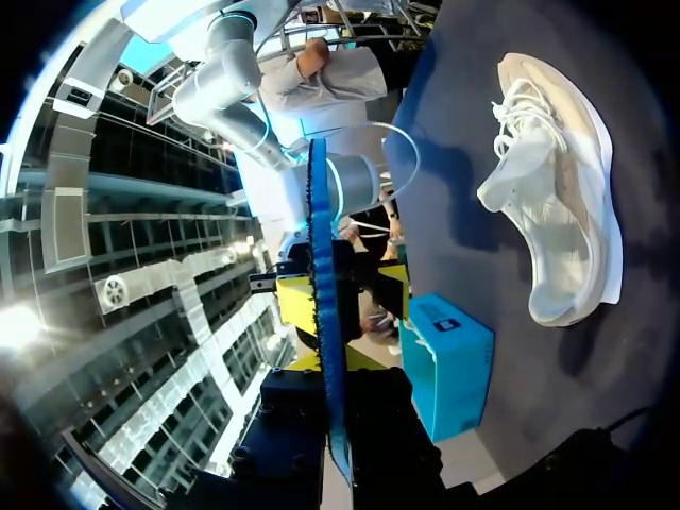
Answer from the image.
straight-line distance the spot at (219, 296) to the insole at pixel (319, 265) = 6.3 meters
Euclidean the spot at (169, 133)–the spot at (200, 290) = 4.2 meters
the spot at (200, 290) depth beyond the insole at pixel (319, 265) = 4.6 meters
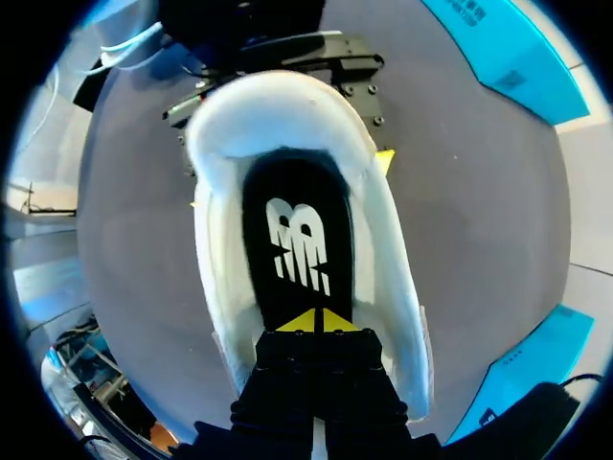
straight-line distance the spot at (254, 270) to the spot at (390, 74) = 0.2 meters
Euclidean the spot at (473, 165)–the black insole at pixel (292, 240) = 0.2 meters
